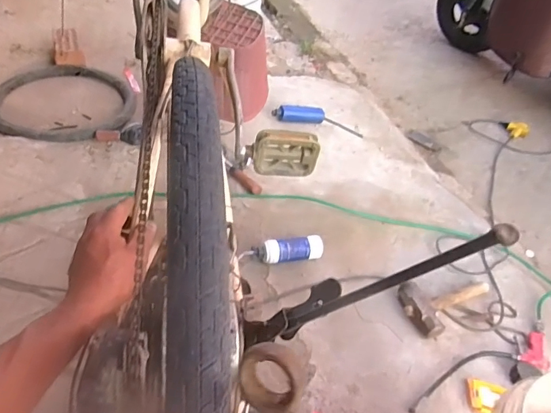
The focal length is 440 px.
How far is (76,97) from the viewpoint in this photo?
1635 mm

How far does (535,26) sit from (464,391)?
1604mm

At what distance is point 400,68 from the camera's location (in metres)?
2.353

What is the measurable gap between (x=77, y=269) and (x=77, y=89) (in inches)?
55.10

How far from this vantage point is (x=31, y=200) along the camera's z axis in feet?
4.023

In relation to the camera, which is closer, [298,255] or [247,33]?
[298,255]

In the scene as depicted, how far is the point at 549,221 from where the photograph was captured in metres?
1.610

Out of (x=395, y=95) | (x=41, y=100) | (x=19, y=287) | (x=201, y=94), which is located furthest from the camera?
(x=395, y=95)

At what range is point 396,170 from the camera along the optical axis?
1.633 metres

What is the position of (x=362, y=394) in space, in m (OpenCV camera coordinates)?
(0.188, 0.407, 0.950)

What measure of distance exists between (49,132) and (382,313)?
118.7 cm

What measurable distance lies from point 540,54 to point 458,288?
1237mm

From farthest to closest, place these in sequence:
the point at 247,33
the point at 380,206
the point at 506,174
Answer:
the point at 506,174 → the point at 380,206 → the point at 247,33

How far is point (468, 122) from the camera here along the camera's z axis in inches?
81.87

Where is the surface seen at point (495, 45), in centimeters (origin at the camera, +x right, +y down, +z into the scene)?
(100.7, -73.6, 202.0)

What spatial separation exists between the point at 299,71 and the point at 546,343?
166.7 cm

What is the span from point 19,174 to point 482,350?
4.454ft

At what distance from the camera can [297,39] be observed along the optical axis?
258.4cm

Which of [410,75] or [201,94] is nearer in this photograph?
[201,94]

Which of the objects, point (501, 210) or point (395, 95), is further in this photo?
point (395, 95)

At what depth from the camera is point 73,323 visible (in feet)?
1.366

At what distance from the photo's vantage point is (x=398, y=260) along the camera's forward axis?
51.55 inches

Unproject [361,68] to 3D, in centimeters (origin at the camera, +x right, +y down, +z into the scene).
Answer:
(47.2, -76.2, 242.1)
